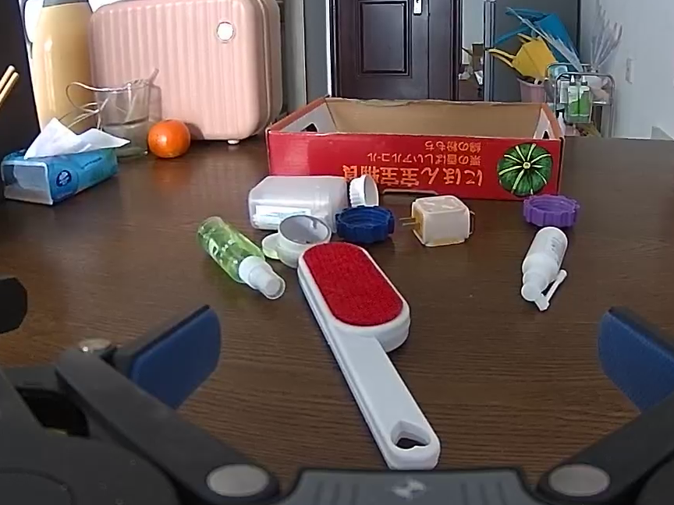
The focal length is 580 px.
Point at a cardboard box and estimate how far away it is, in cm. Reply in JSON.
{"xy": [433, 147], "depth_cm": 61.8}
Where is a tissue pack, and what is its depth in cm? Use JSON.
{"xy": [43, 178], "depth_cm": 59.3}
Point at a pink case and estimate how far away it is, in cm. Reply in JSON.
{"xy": [207, 34], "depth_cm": 81.3}
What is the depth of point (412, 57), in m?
5.085
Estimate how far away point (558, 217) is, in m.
0.534
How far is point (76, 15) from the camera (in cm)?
85.5
